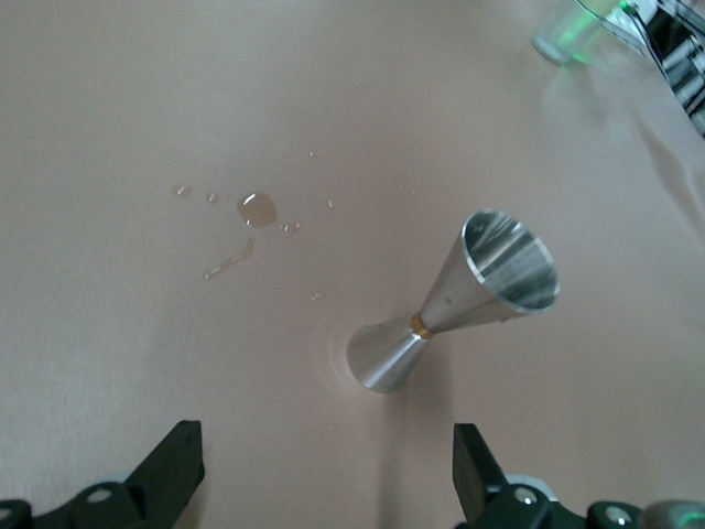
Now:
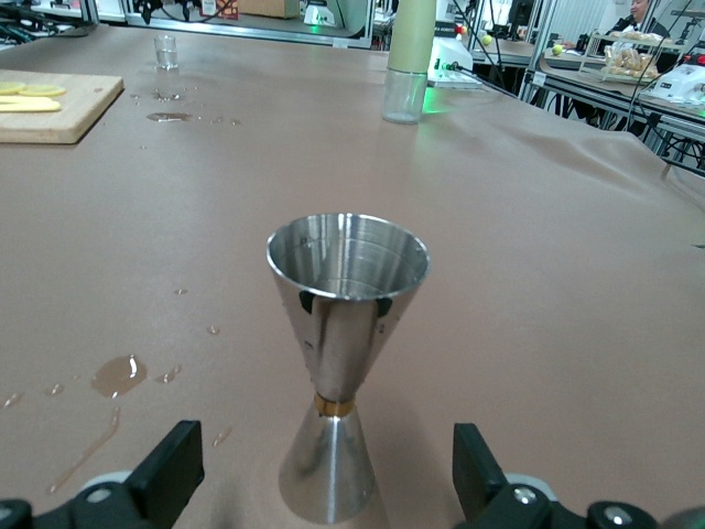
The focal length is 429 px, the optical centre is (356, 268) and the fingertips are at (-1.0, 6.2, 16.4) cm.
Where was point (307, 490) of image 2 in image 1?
[366, 363]
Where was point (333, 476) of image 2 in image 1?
[389, 365]
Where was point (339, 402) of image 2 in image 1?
[428, 330]
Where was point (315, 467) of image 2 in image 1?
[380, 354]
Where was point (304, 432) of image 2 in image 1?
[392, 331]
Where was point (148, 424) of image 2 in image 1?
[271, 261]
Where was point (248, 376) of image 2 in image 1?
[345, 257]
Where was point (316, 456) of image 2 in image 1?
[388, 349]
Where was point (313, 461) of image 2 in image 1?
[382, 349]
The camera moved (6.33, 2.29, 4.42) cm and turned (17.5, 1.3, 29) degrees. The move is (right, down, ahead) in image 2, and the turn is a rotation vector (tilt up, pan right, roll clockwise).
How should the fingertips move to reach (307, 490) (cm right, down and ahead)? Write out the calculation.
In image 1: (366, 363)
Lens distortion: small
Without the rotation = (366, 363) rotated by (-17.5, -1.3, -29) degrees = (443, 492)
Parallax in x = 443 - 307 = 136 px
Pixels from centre = 443 - 356 = 87 px
Depth = (focal length * move right - pixels from centre * move ahead) / parallax = (429 * 6.33 - 87 * 4.42) / 136 = (2715.57 - 384.54) / 136 = 2331.03 / 136 = 17.1 cm
Right of the camera = (x - centre x) * depth / focal length = (307 - 356) * 17.1 / 429 = -2.0 cm
Down from the camera = (y - centre y) * depth / focal length = (490 - 268) * 17.1 / 429 = 8.8 cm
From the fingertips = (right, down, depth) - fingertips = (-2.0, 8.8, 17.1) - (-1.0, 6.2, 16.4) = (-1.0, 2.6, 0.7) cm
Would the fingertips close on that exact spot? no
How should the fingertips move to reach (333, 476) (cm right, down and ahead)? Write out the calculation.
In image 1: (389, 365)
Lens distortion: small
Without the rotation = (389, 365) rotated by (-17.5, -1.3, -29) degrees = (466, 480)
Parallax in x = 466 - 333 = 133 px
Pixels from centre = 466 - 356 = 110 px
Depth = (focal length * move right - pixels from centre * move ahead) / parallax = (429 * 6.33 - 110 * 4.42) / 133 = (2715.57 - 486.2) / 133 = 2229.37 / 133 = 16.8 cm
Right of the camera = (x - centre x) * depth / focal length = (333 - 356) * 16.8 / 429 = -0.9 cm
Down from the camera = (y - centre y) * depth / focal length = (476 - 268) * 16.8 / 429 = 8.1 cm
From the fingertips = (right, down, depth) - fingertips = (-0.9, 8.1, 16.8) - (-1.0, 6.2, 16.4) = (0.1, 1.9, 0.4) cm
Would the fingertips close on that exact spot? no
